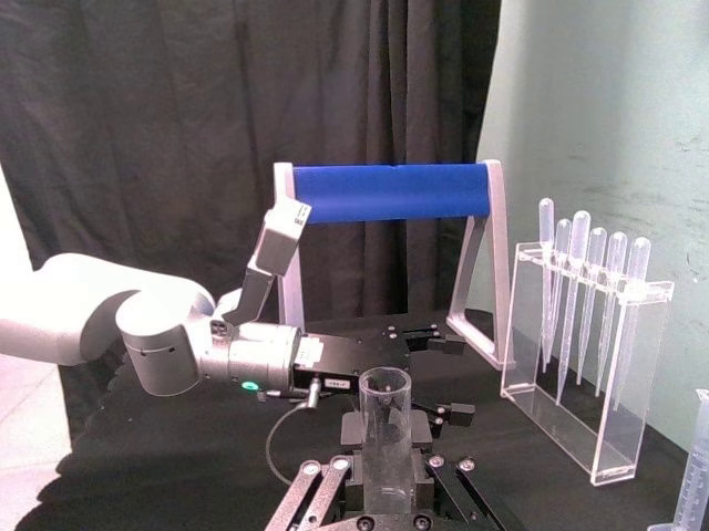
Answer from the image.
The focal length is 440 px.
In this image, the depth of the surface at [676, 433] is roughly 741 millimetres.
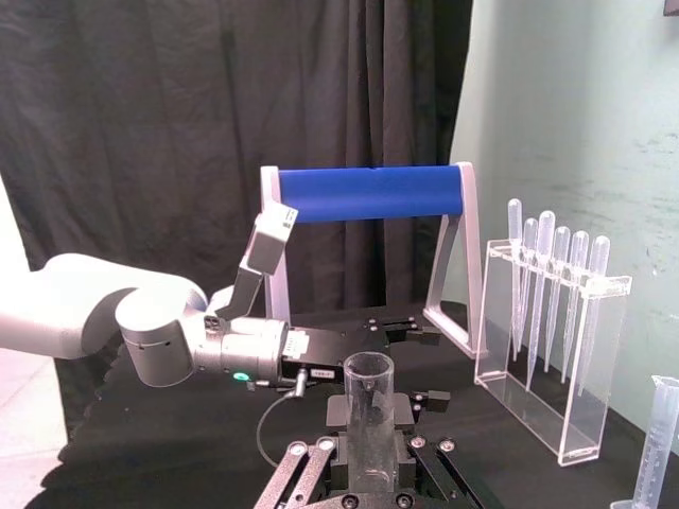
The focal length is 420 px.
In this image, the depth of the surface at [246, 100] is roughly 1114 millimetres.
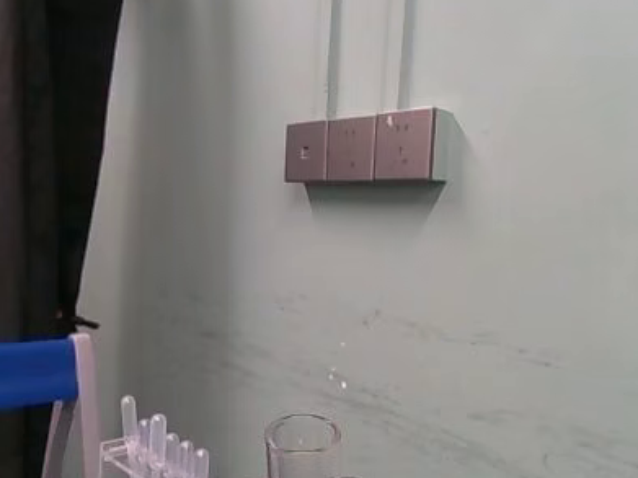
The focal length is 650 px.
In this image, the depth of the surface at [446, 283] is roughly 807 millimetres.
